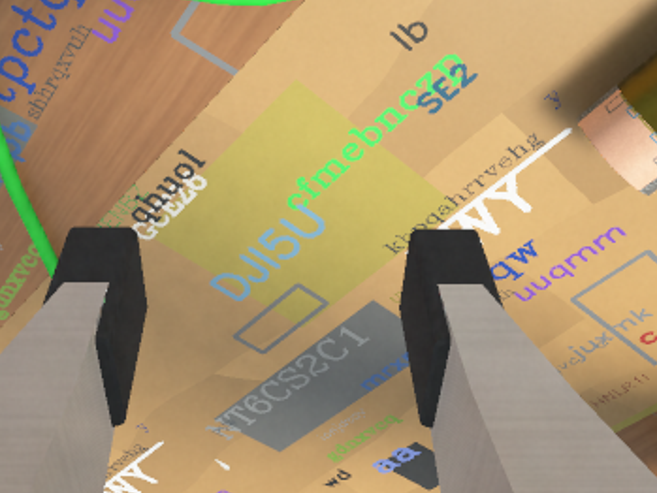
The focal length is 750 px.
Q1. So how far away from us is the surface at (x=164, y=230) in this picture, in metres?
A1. 0.28 m

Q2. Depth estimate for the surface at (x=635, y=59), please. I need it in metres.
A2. 0.24 m

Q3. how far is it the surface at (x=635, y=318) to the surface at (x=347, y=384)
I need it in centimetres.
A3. 12 cm

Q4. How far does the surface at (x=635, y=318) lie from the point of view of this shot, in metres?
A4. 0.32 m

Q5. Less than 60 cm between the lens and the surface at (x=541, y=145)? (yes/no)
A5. yes

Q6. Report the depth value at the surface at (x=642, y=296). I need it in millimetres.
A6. 311 mm

